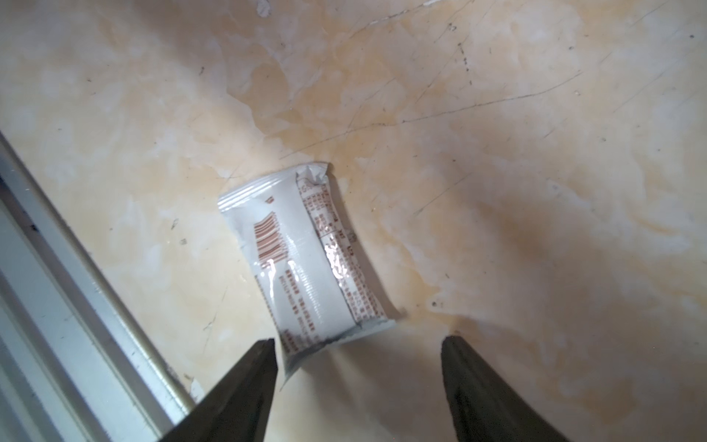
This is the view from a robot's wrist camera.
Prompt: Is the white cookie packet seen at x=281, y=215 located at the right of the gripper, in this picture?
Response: Nope.

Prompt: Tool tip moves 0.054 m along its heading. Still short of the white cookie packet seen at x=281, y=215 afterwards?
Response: Nope.

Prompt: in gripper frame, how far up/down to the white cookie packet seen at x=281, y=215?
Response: Up by 0.042 m.

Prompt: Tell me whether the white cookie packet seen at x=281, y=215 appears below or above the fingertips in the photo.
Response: Above.

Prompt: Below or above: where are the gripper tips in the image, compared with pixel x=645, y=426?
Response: Above.

